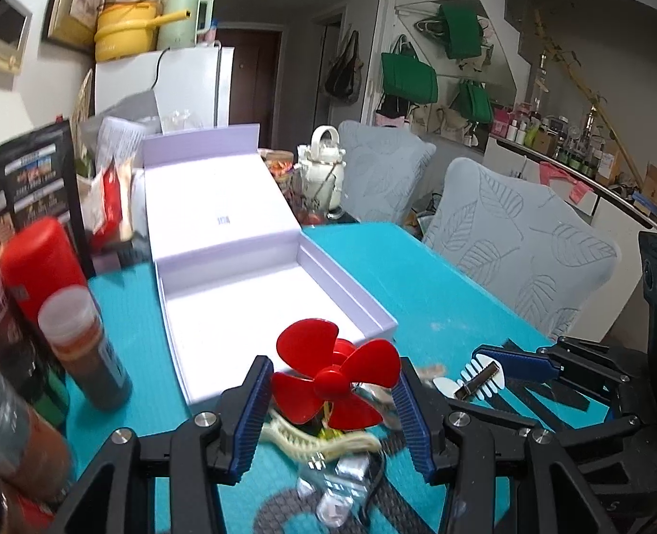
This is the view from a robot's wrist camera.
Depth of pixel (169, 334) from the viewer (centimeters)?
25 centimetres.
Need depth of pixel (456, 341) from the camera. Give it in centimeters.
36 centimetres.
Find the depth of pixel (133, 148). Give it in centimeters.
44 centimetres.
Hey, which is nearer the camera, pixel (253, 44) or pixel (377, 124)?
Pixel (377, 124).
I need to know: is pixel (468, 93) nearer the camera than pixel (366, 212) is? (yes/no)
No.
